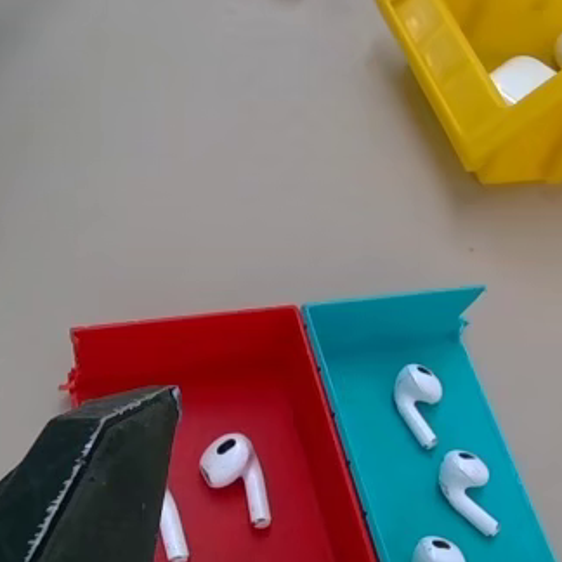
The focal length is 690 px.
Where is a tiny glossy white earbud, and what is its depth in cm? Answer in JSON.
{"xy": [462, 470], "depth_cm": 23.0}
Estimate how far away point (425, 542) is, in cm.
21.4
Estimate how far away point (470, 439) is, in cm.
24.7
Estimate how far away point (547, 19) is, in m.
0.368
